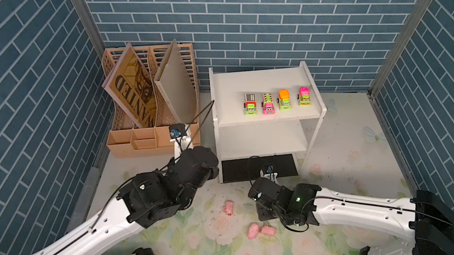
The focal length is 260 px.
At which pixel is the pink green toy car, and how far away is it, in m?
(303, 95), 0.707 m
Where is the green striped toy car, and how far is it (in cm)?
(269, 108), 68.4 cm
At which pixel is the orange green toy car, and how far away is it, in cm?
(283, 100), 69.7 cm
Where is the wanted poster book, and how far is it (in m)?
(130, 81), 0.945 m
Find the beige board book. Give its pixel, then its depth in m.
(173, 78), 0.978 m
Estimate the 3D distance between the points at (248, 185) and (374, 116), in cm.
64.9
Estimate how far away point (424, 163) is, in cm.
94.9
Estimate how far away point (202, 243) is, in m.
0.821
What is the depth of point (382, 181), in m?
0.955
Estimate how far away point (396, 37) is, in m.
1.058
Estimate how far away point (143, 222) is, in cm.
44.8
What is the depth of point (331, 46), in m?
1.085
